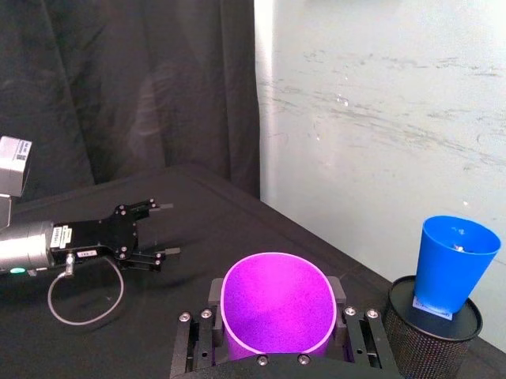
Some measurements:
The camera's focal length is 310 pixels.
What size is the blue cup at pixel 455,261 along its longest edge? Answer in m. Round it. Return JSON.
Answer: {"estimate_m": 0.10}
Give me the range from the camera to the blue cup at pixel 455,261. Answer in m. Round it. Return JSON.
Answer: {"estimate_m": 0.27}
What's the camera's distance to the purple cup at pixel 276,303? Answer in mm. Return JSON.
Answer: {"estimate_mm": 168}
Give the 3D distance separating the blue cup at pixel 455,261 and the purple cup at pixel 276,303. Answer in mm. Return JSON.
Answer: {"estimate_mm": 193}
